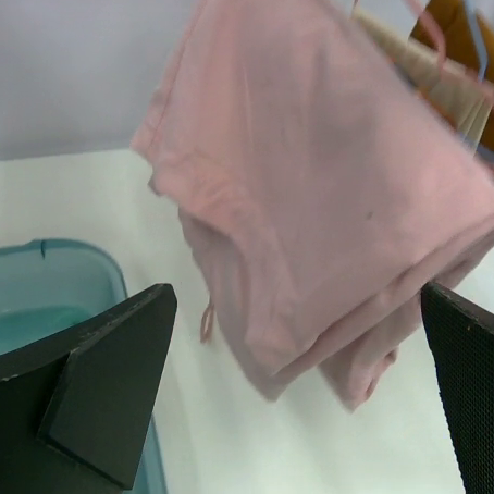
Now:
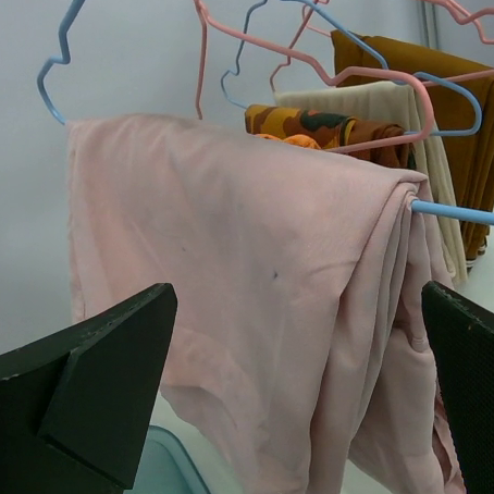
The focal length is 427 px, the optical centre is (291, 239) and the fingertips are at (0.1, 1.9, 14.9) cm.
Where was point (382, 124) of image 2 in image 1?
[442, 109]
